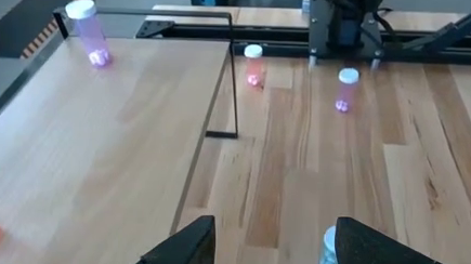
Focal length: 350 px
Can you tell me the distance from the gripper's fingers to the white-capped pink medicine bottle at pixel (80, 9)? approx 32.9 cm
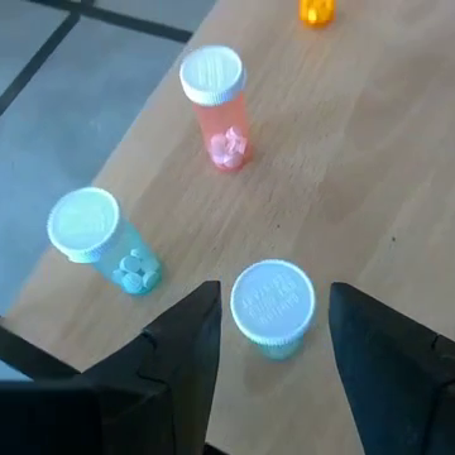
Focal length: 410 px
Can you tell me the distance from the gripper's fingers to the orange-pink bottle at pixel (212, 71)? approx 10.7 cm
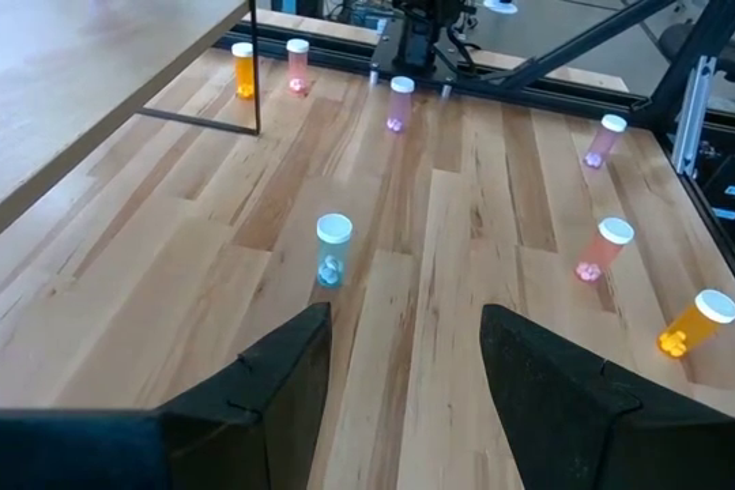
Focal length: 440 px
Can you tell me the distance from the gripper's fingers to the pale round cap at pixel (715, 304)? approx 32.7 cm
